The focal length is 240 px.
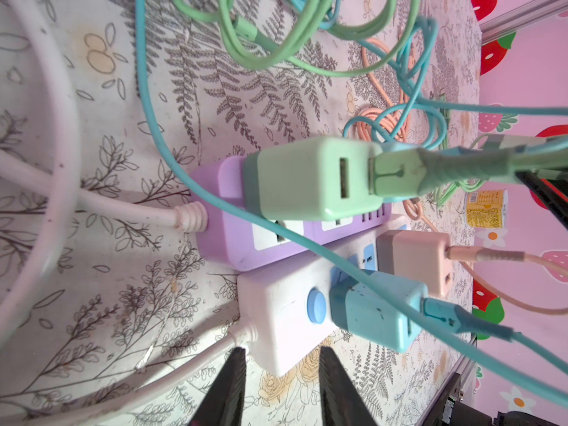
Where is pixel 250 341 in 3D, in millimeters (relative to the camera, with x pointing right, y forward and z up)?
(-19, 129, -67)

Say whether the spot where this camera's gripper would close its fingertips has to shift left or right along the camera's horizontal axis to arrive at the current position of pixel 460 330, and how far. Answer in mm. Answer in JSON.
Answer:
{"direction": "right", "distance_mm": 94}

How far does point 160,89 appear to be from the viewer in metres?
0.113

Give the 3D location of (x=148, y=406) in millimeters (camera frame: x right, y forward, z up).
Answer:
(-64, 108, -85)

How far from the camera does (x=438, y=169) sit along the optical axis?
0.072m

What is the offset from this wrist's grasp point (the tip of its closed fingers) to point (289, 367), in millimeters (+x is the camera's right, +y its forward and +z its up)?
(4, 36, -25)

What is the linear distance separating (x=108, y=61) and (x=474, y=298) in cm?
84.2

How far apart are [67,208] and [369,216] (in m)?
0.175

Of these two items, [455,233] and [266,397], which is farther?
[455,233]

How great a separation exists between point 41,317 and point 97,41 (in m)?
0.101

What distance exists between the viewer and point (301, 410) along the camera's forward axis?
0.178 m

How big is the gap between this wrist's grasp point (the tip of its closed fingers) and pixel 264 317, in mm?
33

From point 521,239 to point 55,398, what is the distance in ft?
2.695

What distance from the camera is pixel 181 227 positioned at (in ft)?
0.340

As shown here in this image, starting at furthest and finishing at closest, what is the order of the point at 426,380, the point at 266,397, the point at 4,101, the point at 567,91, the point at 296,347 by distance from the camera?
the point at 567,91 > the point at 426,380 > the point at 266,397 > the point at 296,347 > the point at 4,101

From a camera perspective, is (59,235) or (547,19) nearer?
(59,235)

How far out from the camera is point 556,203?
8.98 inches

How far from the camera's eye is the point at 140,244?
0.107 meters

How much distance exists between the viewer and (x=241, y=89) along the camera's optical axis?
0.142 metres

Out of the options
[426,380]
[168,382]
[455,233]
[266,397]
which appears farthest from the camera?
[455,233]

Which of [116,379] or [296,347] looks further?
[296,347]

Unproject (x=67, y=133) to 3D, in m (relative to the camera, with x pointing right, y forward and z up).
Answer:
(-0.079, 0.088, 0.027)

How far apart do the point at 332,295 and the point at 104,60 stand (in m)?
0.158

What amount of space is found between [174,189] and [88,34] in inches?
2.47

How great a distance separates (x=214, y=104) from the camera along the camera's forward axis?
131 mm

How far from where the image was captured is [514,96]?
0.595 m

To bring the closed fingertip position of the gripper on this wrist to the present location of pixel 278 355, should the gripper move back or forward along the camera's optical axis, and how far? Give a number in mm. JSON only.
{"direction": "forward", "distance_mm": 32}
